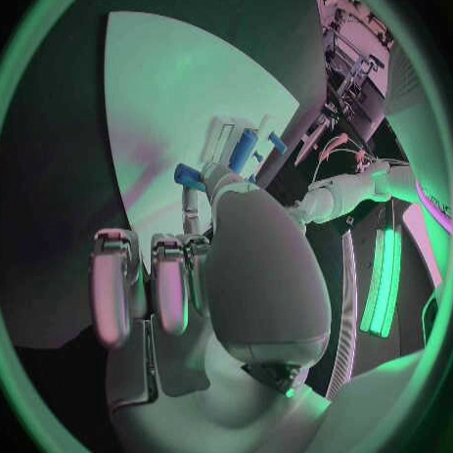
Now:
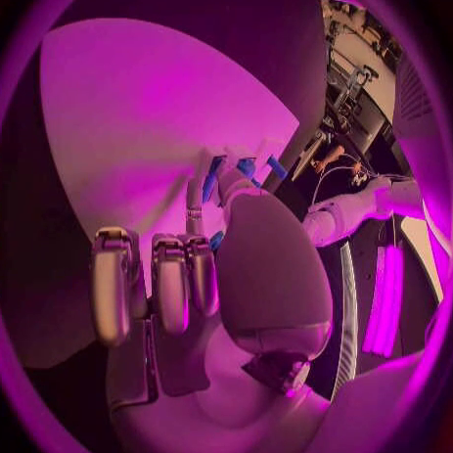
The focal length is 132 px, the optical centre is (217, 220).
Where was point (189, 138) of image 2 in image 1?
[204, 109]
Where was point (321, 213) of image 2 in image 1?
[320, 190]
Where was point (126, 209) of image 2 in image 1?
[150, 165]
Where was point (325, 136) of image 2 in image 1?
[328, 122]
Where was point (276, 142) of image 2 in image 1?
[277, 120]
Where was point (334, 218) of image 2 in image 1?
[333, 196]
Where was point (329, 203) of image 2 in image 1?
[328, 182]
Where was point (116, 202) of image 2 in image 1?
[144, 156]
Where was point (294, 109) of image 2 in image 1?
[293, 90]
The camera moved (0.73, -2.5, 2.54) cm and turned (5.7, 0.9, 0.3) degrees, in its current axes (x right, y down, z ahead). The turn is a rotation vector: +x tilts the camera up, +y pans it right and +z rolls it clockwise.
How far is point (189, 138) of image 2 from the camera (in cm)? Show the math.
In image 1: (204, 109)
Lens distortion: too large to triangulate
Depth by eye ≈ 9.6 cm
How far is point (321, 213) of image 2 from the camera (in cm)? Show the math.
In image 1: (320, 190)
Lens distortion: too large to triangulate
Depth by eye ≈ 32.4 cm
